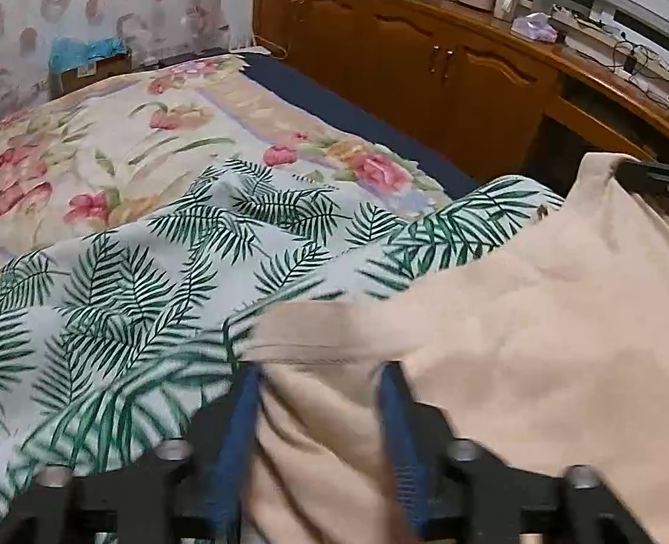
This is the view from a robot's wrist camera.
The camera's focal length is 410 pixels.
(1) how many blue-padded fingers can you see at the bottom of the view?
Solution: two
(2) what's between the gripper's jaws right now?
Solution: a peach-beige piece of fabric
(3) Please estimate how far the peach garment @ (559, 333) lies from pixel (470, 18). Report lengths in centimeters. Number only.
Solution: 135.9
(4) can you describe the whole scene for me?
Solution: it's a room with a bed or similar surface covered in a floral fabric and a white one with green leaf prints, and a plain light cloth is in the foreground by the gripper. behind it there's a long brown wooden cabinet with some items and cables on top. a patterned wall or curtain and a box with blue plastic on it are in the back left corner.
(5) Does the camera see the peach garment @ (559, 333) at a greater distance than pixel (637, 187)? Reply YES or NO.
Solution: NO.
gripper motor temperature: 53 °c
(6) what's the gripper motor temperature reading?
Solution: 53 °c
